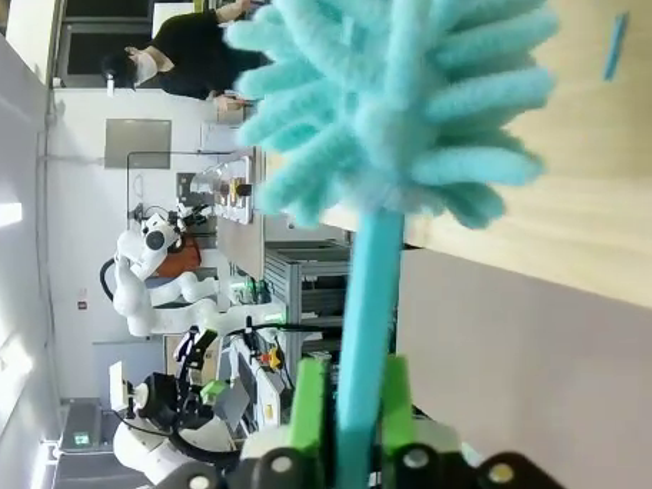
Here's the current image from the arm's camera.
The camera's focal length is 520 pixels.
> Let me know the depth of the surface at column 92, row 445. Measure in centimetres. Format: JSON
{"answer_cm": 547.0}
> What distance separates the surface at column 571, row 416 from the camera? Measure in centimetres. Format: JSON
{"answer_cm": 63.1}
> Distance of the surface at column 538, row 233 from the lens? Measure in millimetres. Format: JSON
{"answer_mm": 250}
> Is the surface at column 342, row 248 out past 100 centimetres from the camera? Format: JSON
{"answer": true}
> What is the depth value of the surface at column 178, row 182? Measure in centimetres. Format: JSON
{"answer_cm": 621.6}
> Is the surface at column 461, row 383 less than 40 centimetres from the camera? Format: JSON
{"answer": false}
